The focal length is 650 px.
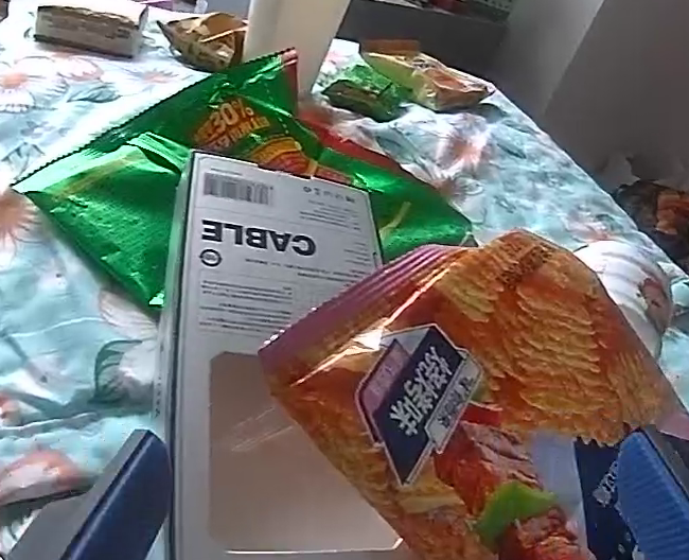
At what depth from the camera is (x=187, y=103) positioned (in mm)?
323

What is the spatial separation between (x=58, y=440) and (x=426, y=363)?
0.399 feet

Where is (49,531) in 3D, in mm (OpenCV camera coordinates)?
(-42, 35, 81)

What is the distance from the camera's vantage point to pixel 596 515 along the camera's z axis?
0.597 ft

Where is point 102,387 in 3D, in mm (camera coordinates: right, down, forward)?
(-84, 37, 213)

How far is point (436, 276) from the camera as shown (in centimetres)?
21.3

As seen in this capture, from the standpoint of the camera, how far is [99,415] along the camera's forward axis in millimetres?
207

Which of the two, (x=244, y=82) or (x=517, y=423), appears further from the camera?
(x=244, y=82)

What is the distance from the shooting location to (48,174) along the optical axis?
0.263 meters

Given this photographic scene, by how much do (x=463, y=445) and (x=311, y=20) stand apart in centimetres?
30.7

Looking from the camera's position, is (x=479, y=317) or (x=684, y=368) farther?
(x=684, y=368)

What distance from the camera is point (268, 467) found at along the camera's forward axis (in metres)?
0.184

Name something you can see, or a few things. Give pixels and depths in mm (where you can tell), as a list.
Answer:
- white paper cup (294,18): 392 mm
- white cable box (278,421)
- green snack bag (128,203): 273 mm

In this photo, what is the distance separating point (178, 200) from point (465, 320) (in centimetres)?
12.0

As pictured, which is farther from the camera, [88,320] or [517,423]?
[88,320]

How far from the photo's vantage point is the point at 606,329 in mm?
228

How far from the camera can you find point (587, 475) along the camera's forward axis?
0.619 ft

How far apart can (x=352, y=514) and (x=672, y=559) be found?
0.110 meters
